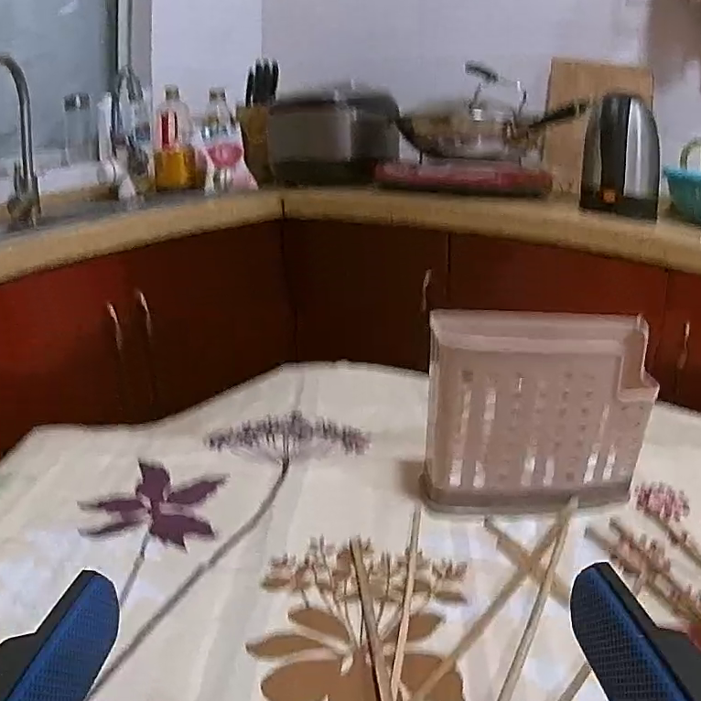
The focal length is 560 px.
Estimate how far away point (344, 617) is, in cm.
34.7
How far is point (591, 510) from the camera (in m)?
0.44
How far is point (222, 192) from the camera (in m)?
1.10
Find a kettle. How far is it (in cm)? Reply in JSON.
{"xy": [620, 145], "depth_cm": 77.5}
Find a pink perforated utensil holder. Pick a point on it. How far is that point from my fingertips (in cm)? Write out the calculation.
Where the fingertips would meet: pixel (340, 564), depth ≈ 13.1 cm
Pink perforated utensil holder: pixel (538, 401), depth ≈ 39.4 cm
Ahead = object depth - fingertip depth = 39.4 - 13.1 = 26.3 cm
Right of the fingertips ≈ 14.4 cm
Down from the fingertips ≈ -4.7 cm
Total distance = √(ahead² + right² + down²) = √(26.3² + 14.4² + (-4.7)²) = 30.4 cm
